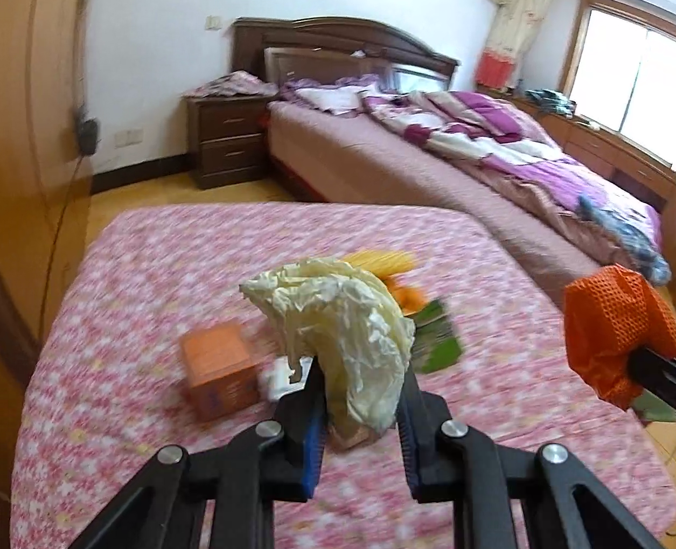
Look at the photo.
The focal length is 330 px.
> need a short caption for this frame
Gripper at work in a bedroom
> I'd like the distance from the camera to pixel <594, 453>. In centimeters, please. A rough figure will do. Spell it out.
nineteen centimetres
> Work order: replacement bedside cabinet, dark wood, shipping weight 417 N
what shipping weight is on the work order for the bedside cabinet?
The work order lists a shipping weight of 417 N.
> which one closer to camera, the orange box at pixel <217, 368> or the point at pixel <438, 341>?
the orange box
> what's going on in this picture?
A black two-jaw gripper holds a crumpled pale item above a cloth-covered surface with a few small objects on it, with a bed and wooden furniture behind.
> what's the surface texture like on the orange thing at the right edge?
Mesh-like, with small holes or dimples
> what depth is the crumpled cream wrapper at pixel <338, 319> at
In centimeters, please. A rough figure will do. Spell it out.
nine centimetres
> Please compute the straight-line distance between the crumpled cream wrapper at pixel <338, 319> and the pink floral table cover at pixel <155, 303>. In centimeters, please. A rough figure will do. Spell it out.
twenty-six centimetres
